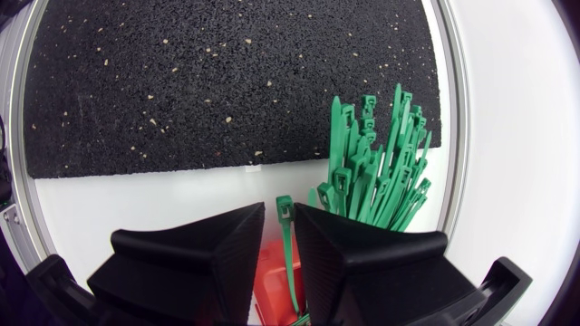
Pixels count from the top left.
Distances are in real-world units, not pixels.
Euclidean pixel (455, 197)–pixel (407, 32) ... 13.1 inches
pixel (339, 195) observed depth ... 4.3 inches
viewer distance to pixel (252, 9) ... 6.1 inches
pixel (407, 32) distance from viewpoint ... 8.8 inches
